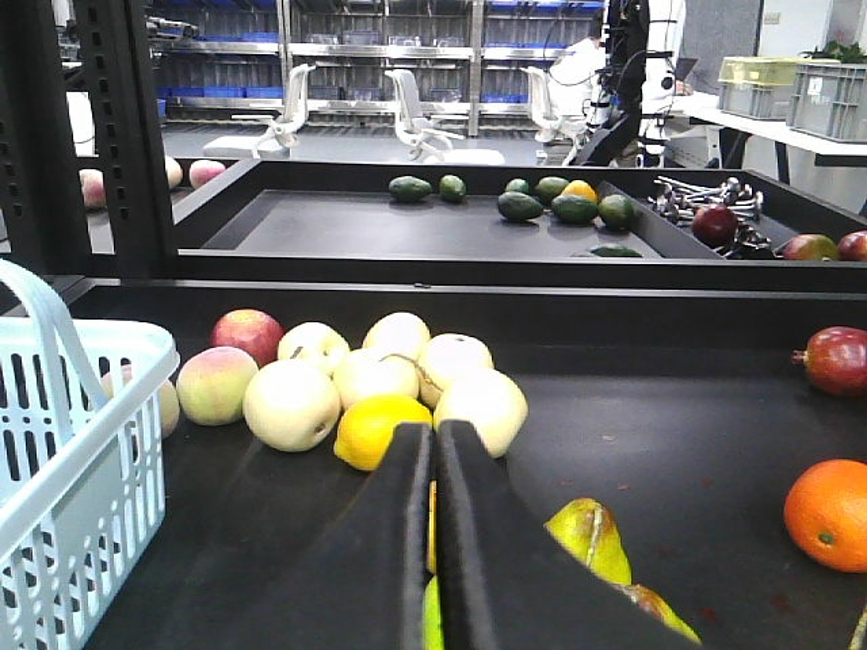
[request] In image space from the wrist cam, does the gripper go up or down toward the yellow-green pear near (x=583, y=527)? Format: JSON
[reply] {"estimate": "down"}
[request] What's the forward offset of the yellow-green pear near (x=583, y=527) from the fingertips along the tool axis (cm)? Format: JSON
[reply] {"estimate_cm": 23.0}
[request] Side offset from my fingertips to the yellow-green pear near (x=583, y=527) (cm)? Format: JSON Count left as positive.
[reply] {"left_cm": -9.5}
